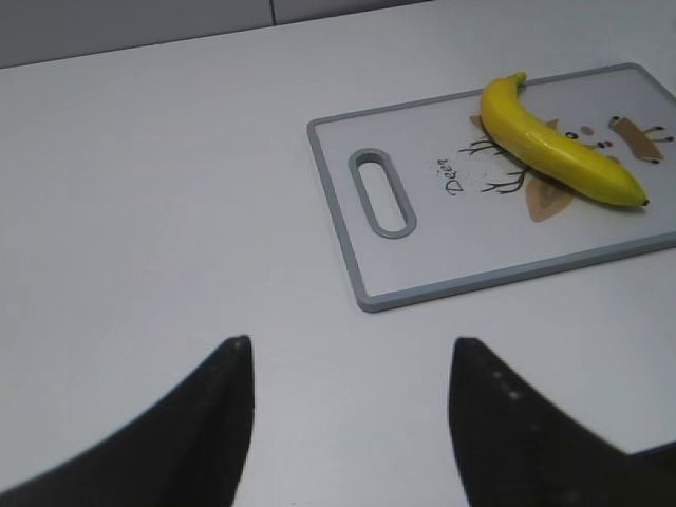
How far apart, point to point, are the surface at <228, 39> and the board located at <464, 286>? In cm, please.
About 43.1 centimetres.
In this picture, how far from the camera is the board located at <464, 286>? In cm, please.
About 39.2 centimetres.
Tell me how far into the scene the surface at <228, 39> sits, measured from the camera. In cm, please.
About 63.1 centimetres.
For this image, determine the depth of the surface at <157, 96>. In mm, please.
About 563 millimetres.
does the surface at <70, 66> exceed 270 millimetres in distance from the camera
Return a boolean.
True
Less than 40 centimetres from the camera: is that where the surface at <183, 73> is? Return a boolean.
False
